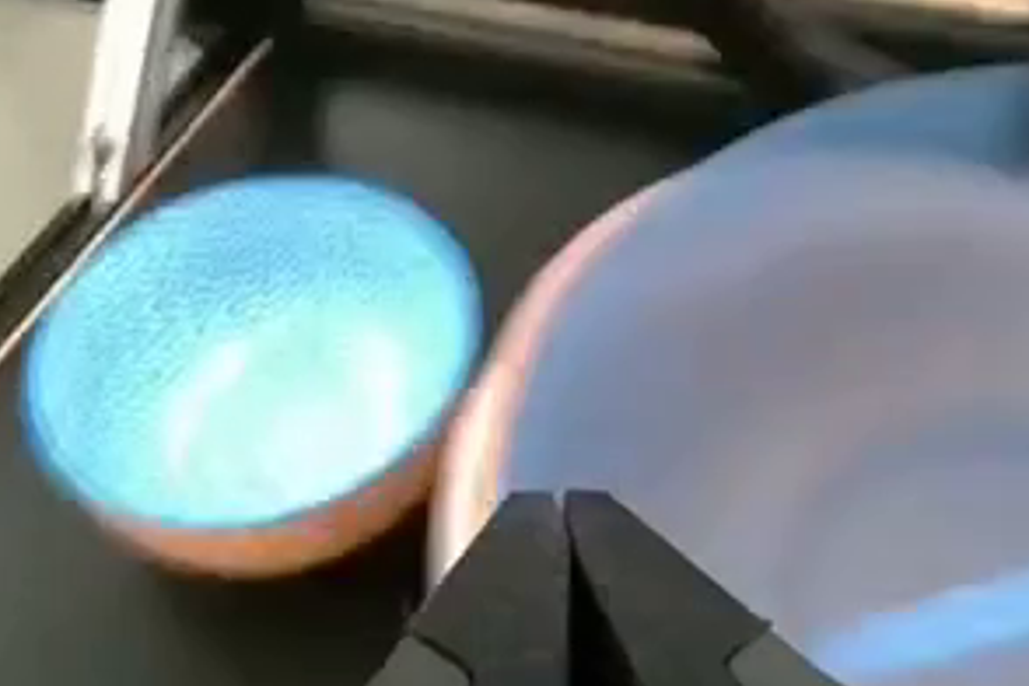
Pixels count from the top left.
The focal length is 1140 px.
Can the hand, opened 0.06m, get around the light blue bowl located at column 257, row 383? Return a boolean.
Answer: False
